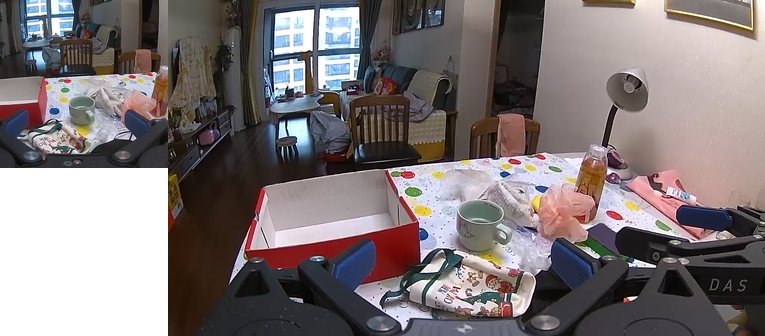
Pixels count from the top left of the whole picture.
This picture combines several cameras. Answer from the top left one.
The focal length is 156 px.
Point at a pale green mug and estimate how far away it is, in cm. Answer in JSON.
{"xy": [82, 109], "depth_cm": 46.0}
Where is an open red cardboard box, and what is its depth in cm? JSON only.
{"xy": [14, 97], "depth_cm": 64.5}
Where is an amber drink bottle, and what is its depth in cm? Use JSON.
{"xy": [162, 92], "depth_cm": 46.4}
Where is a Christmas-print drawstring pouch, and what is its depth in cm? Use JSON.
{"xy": [60, 140], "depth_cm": 41.6}
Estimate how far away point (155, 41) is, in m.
3.29
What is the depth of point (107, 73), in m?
2.26
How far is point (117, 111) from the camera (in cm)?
51.4
